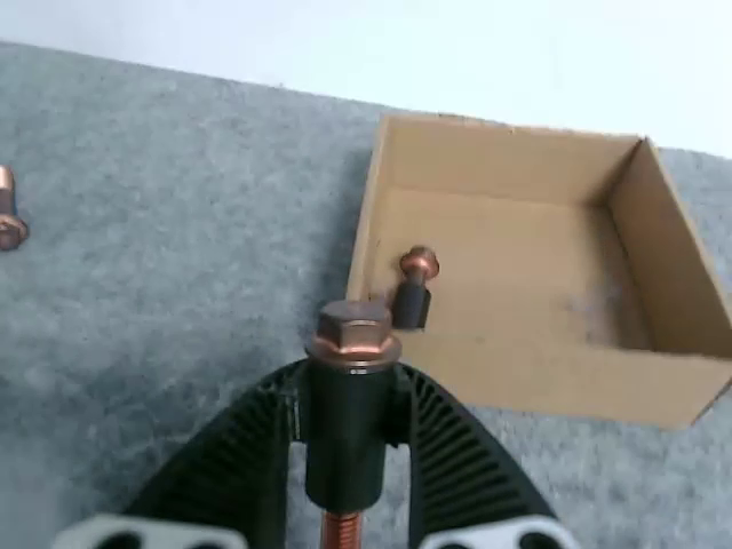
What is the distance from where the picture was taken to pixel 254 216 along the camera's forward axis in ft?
1.011

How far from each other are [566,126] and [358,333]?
1.093ft

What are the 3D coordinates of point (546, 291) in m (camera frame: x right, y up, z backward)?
(0.088, -0.008, -0.275)

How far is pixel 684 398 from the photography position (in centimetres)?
20.6

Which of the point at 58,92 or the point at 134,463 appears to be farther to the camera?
the point at 58,92

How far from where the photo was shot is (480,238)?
11.88 inches

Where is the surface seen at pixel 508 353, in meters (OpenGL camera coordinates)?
(0.049, -0.030, -0.196)

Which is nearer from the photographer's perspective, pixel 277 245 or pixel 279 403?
pixel 279 403

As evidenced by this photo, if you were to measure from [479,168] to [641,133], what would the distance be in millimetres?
146

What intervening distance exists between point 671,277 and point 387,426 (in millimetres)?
191

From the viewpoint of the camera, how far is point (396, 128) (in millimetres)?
300

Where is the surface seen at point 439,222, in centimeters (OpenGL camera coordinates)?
(3.6, 3.2, -31.0)

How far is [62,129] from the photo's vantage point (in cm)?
36.2

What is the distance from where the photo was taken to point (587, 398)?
0.214m

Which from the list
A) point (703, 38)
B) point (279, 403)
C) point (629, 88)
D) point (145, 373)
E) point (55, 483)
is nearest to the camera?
point (279, 403)

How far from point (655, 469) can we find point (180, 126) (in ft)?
1.164

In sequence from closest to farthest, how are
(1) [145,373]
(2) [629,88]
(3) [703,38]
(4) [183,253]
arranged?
1. (1) [145,373]
2. (4) [183,253]
3. (3) [703,38]
4. (2) [629,88]

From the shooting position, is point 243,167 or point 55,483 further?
point 243,167

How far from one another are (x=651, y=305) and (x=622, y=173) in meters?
0.089

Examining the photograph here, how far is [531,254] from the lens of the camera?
29.4 centimetres

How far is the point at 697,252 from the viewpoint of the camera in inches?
8.96

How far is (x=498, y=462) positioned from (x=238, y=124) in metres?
0.344

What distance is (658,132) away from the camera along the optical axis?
372 mm
